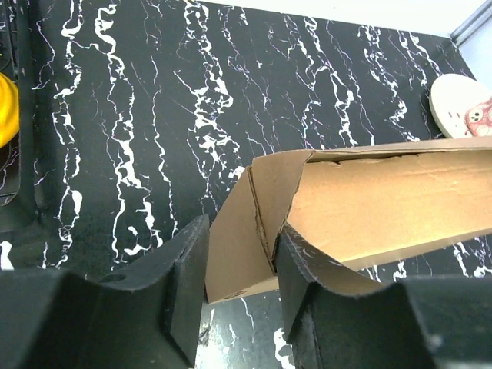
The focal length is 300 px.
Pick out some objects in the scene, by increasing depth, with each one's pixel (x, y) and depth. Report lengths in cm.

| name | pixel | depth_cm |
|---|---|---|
| black tray | [18, 205] | 23.1 |
| yellow object | [9, 112] | 28.2 |
| white plate | [452, 95] | 56.1 |

